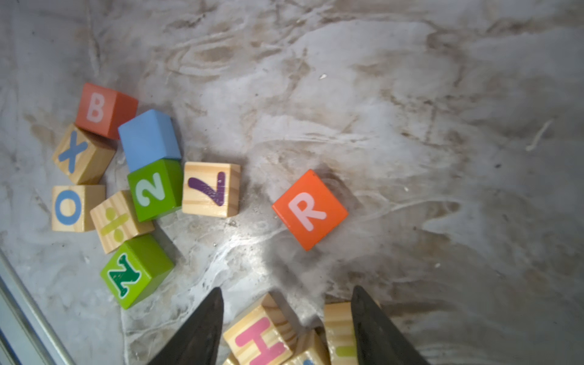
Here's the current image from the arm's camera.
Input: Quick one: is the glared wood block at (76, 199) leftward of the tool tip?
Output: yes
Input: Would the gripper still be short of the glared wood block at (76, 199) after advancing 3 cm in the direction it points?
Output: yes
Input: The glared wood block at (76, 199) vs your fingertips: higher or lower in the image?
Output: higher
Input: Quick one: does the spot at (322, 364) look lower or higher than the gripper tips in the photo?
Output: lower
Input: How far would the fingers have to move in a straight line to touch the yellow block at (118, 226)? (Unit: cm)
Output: about 11.8 cm
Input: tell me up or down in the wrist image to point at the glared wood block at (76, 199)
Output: up
